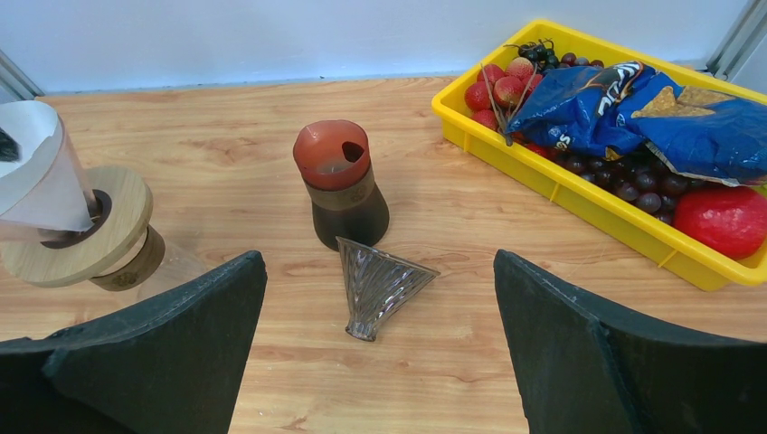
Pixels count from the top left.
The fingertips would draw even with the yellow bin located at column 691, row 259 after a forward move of 116 millimeters.
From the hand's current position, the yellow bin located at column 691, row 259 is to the right.
